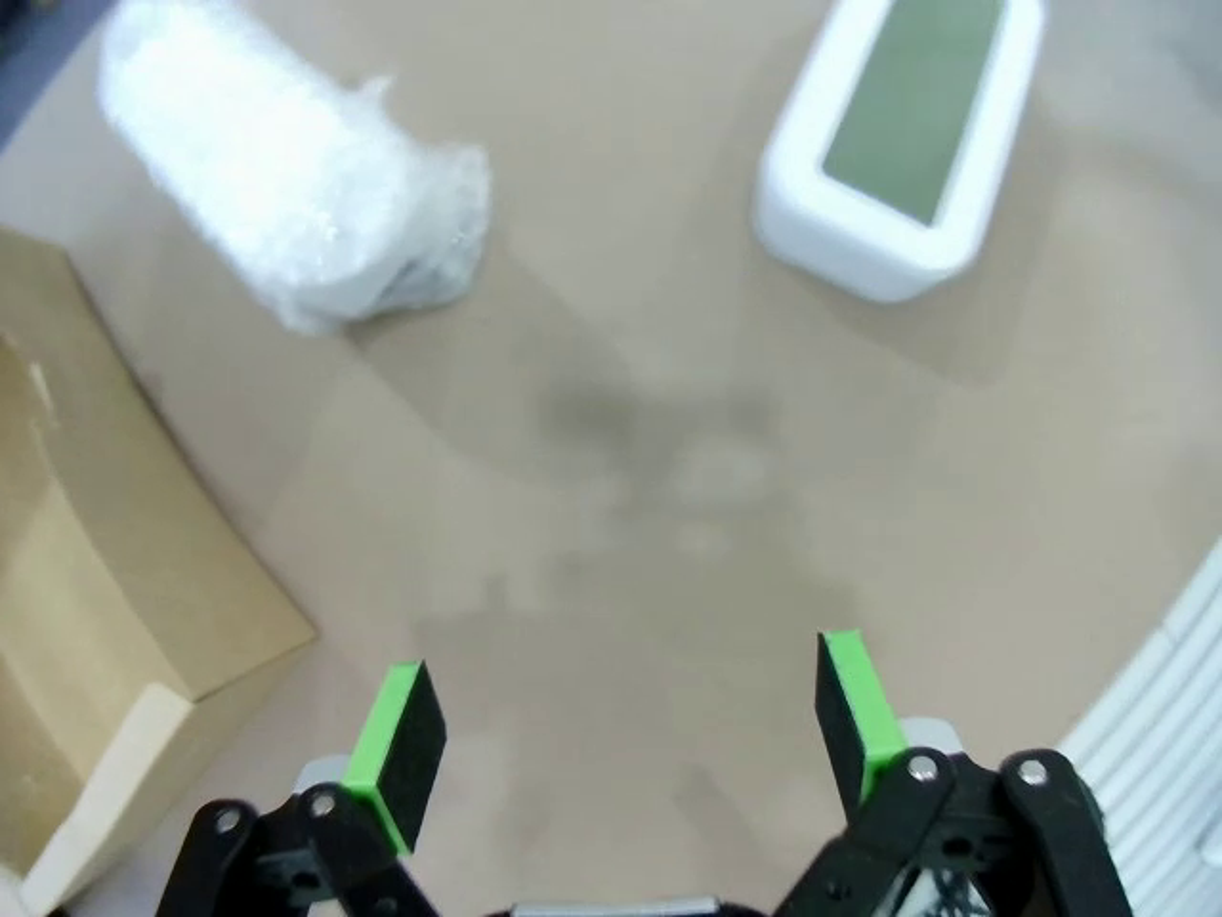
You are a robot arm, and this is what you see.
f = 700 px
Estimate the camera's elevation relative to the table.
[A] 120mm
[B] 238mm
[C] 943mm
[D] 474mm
[B]
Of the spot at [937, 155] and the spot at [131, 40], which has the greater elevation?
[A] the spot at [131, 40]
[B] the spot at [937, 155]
[A]
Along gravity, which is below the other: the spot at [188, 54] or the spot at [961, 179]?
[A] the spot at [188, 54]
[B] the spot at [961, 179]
[B]
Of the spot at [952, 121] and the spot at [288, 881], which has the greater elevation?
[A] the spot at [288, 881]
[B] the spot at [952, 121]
[A]
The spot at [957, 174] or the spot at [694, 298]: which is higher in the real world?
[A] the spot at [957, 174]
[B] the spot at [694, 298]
[A]
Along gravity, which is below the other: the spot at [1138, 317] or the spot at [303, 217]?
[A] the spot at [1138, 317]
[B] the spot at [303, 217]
[A]
